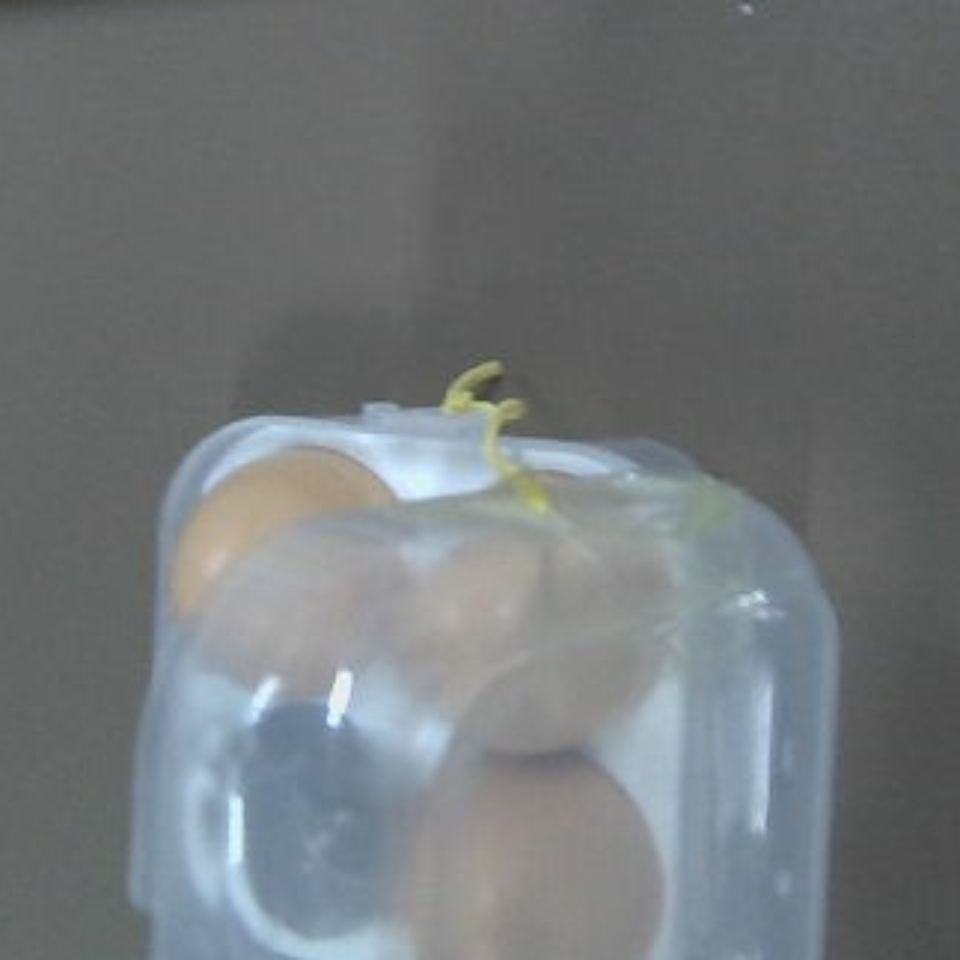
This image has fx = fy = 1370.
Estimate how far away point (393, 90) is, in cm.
27.4
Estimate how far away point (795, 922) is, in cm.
24.3
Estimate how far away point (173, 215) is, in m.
0.29
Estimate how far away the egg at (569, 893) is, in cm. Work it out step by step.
Real size: about 4.0 cm
Opposite edges: (402, 893), (664, 893)
Size in the image = 664 - 402 = 262 px
Distance from the camera = focal length * real size / size in the image = 1370 * 4.0 / 262 = 20.9 cm
